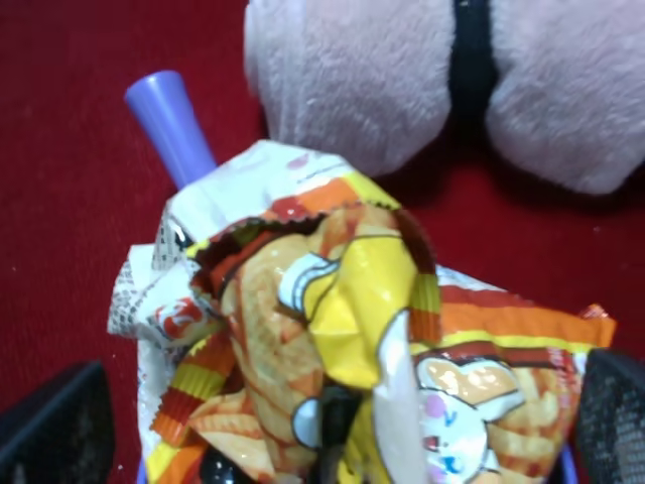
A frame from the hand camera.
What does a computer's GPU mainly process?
Graphics and parallel computations
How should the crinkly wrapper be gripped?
Gently, without crushing the contents
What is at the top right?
A rolled, pale pink fluffy cloth
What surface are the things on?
They are on a dark red surface.
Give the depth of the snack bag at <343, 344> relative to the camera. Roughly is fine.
The snack bag at <343, 344> sits about 11cm away.
